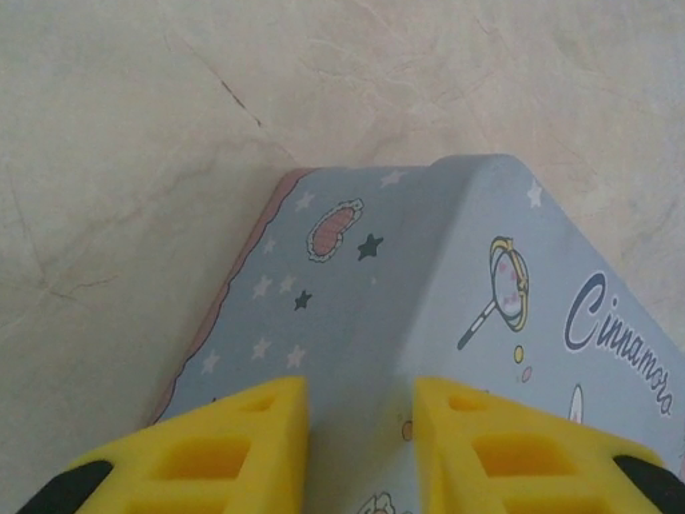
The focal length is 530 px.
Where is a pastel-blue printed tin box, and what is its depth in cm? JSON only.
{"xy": [472, 286], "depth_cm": 10.3}
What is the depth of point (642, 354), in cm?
15.9
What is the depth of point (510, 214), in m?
0.110
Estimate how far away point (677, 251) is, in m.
0.382
